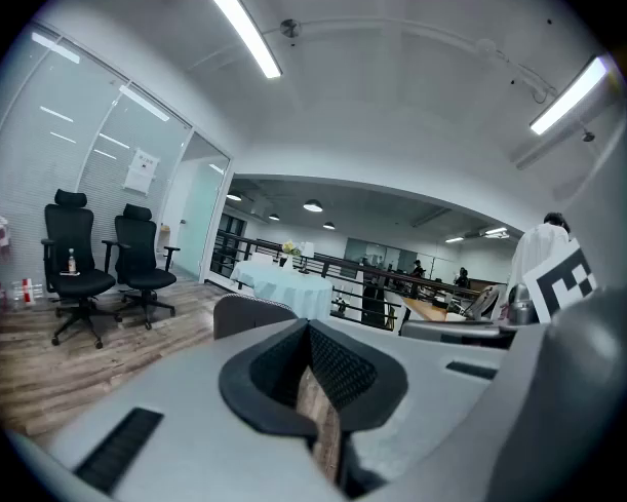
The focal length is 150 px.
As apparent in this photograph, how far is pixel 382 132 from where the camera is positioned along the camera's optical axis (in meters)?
2.039

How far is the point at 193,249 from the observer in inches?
94.91

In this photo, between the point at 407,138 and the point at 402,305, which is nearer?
the point at 402,305

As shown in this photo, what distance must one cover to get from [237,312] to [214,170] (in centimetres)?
294.1

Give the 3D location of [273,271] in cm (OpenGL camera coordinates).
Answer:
(-39.3, -20.4, -149.0)

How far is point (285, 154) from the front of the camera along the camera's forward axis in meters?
2.370

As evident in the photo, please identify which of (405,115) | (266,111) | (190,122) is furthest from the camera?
(266,111)

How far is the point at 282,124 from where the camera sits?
243.1 centimetres

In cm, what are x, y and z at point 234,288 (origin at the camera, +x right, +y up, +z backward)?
(-138.5, -67.8, -251.0)

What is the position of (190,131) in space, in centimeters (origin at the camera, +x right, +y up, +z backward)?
(-169.5, 164.8, -144.7)

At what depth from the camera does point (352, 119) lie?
7.049 feet

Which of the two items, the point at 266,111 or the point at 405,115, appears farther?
the point at 266,111

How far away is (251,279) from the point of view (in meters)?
1.128

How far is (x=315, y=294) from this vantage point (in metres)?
1.221

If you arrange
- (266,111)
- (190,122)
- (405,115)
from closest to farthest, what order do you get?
(190,122) < (405,115) < (266,111)

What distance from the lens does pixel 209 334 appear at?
126.9cm

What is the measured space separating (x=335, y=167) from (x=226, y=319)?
2344 millimetres

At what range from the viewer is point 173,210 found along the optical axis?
2576 mm

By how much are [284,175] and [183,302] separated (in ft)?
7.879

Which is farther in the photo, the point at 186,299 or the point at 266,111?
the point at 266,111

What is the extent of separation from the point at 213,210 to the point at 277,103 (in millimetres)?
2355

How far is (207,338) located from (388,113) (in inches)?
159.85

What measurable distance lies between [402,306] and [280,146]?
3106 millimetres
